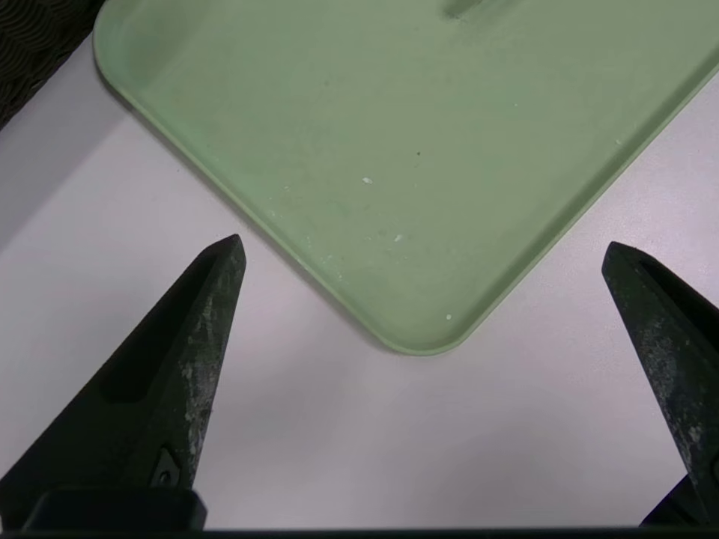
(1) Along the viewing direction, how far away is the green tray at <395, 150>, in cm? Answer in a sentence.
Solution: In this image, the depth of the green tray at <395, 150> is roughly 26.7 cm.
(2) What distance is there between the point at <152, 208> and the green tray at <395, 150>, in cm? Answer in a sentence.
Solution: Taking depth into account, the point at <152, 208> and the green tray at <395, 150> are 14.1 cm apart.
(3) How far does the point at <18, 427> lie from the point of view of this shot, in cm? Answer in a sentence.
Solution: The range from the camera to the point at <18, 427> is 28.4 cm.
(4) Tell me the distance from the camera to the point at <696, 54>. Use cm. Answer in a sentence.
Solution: The distance between the lens and the point at <696, 54> is 25.3 cm.
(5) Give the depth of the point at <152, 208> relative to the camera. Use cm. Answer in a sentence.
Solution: In this image, the depth of the point at <152, 208> is roughly 28.0 cm.
